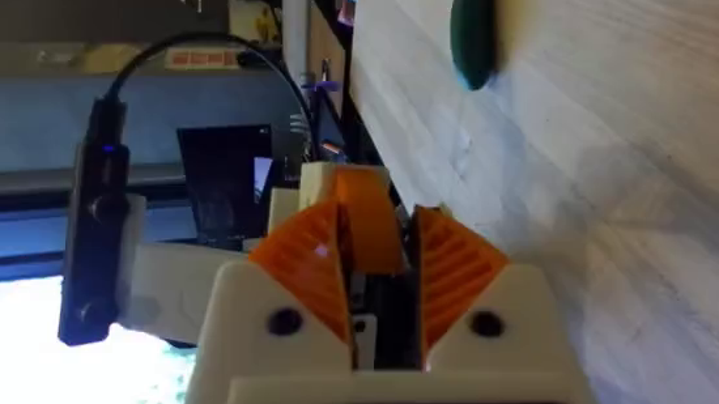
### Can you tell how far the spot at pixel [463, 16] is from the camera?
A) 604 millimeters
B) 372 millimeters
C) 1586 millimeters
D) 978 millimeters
B

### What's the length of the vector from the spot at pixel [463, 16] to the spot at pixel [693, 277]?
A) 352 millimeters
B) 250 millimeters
B

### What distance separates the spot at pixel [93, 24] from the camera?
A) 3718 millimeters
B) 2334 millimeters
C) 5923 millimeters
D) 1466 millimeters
C

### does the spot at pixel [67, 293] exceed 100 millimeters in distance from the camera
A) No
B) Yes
B

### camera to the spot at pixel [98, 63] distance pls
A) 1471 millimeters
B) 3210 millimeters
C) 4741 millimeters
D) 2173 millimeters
B

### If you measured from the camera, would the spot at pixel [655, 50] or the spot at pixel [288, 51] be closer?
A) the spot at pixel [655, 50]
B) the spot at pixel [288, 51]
A

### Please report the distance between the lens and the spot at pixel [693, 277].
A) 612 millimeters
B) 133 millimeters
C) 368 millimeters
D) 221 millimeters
D

